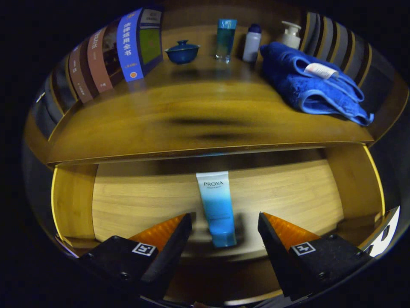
Prompt: What depth does the camera see the open drawer at [143, 197] at?
Response: around 8.1 in

Prompt: From the camera, how far is pixel [209, 121]?
Response: around 4.7 in

Prompt: how far is it the open drawer at [143, 197] to pixel [220, 248]
Response: around 5.9 in

